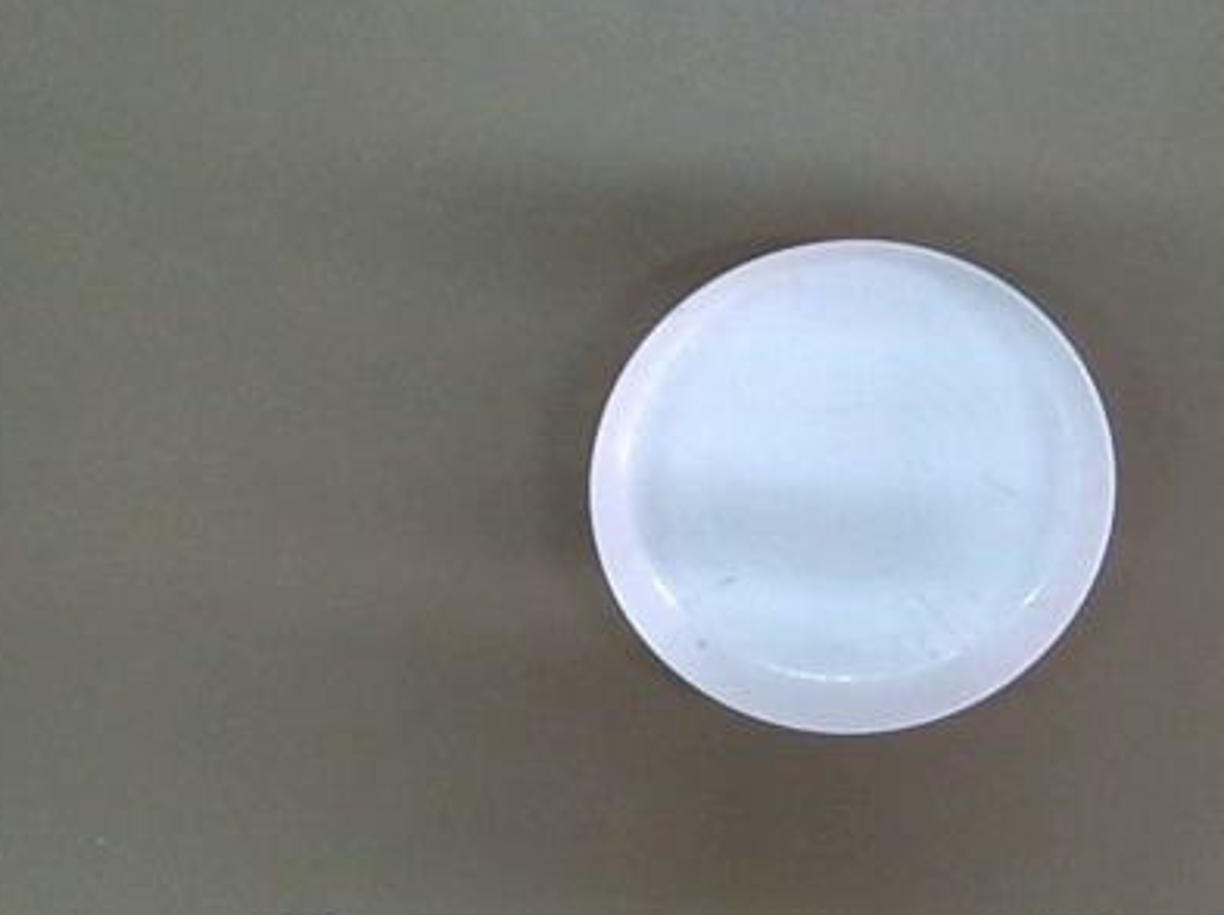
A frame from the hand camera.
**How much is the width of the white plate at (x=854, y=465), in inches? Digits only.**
7.2

